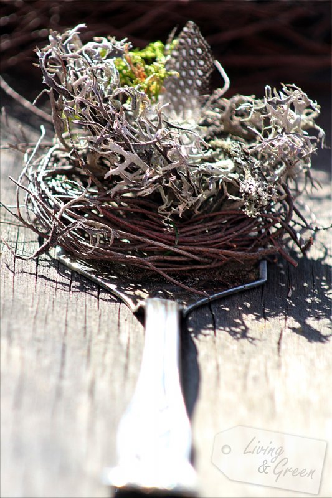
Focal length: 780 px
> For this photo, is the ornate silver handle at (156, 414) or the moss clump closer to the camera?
ornate silver handle
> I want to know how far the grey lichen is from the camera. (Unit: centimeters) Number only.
23.7
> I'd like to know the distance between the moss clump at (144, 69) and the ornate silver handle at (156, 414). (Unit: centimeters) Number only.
12.4
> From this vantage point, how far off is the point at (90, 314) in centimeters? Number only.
23.4
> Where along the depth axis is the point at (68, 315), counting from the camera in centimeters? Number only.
23.1
